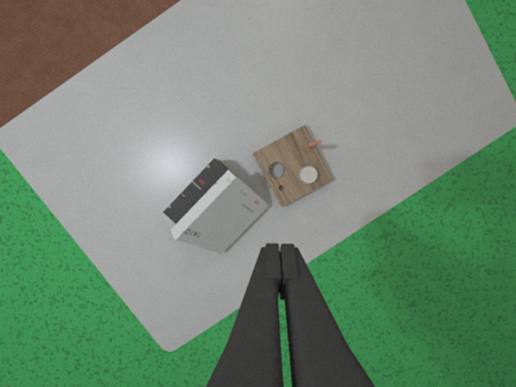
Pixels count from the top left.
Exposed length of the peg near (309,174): 0.011 metres
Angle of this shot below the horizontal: 84°
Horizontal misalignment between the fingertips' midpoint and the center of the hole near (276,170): 0.044 metres
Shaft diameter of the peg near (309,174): 0.021 metres
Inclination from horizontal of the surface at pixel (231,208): 47°
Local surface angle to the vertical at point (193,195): 90°
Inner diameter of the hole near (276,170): 0.022 metres
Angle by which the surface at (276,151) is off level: 0°
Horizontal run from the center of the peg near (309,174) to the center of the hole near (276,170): 0.040 metres
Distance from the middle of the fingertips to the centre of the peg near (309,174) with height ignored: 0.070 metres
